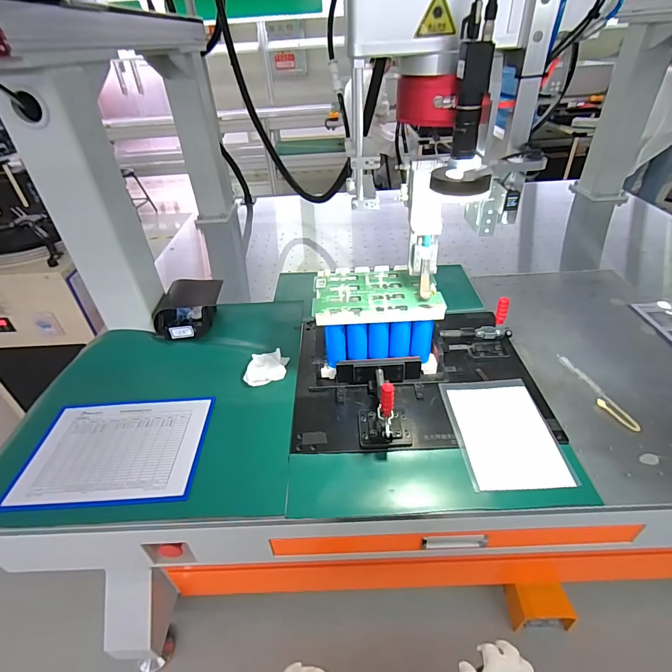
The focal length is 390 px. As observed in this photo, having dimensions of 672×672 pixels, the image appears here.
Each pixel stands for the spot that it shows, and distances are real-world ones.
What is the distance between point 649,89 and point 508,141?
127.3cm

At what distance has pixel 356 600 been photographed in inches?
45.52

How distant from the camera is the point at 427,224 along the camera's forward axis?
2.193ft

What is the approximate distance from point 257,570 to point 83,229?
105.1 centimetres

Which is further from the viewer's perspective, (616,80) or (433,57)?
(616,80)

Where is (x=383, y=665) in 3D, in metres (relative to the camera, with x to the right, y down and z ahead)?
(0.129, 0.899, 1.064)

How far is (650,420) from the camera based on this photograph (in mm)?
681

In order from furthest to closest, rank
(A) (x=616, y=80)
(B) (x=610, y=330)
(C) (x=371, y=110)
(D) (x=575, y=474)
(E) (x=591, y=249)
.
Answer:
(E) (x=591, y=249) > (A) (x=616, y=80) > (C) (x=371, y=110) > (B) (x=610, y=330) > (D) (x=575, y=474)

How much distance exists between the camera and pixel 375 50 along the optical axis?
44.8 cm

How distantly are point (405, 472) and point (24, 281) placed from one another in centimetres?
118.2

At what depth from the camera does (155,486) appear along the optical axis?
2.092ft

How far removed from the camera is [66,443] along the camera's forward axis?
2.362 feet

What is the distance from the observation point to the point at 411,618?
3.642 feet

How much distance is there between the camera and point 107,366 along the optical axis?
86.9cm

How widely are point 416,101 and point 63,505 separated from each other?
2.597 ft

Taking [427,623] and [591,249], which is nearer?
[427,623]

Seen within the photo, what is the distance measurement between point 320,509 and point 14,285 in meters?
1.13

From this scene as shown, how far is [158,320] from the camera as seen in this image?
0.92m

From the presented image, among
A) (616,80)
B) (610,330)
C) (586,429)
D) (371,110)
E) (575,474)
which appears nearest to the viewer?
(575,474)

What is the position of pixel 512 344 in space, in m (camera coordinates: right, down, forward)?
(0.392, 0.018, 0.864)

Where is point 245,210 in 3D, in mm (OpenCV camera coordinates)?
(-430, -597, 1851)

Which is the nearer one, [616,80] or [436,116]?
[436,116]

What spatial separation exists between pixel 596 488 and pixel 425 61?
25.35 inches
